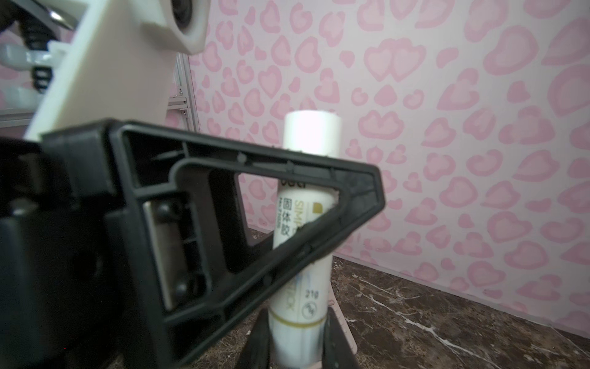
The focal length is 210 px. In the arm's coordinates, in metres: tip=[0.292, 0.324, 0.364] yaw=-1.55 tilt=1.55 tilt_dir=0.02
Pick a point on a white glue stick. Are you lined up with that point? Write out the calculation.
White glue stick: pixel (298, 309)
Where the gripper would land, going straight down: (291, 303)
Error right in the image ≈ 0.003 m
Error up in the image ≈ -0.014 m
Image right, in the arm's axes = (cos(yaw), sin(yaw)) = (cos(-1.55), sin(-1.55)) = (0.021, -1.000)
Image up, in the arm's axes = (-sin(yaw), cos(yaw)) = (1.000, 0.021)
Move = error right × image right + error up × image up = 0.003 × (0.021, -1.000) + (-0.014) × (1.000, 0.021) = (-0.014, -0.003) m
New position = tip + move = (0.292, 0.324) + (-0.014, -0.003) = (0.278, 0.321) m
Distance to move = √((-0.014)² + (-0.003)²) = 0.014 m
Lined up (within 0.02 m)? 0.014 < 0.02, so yes
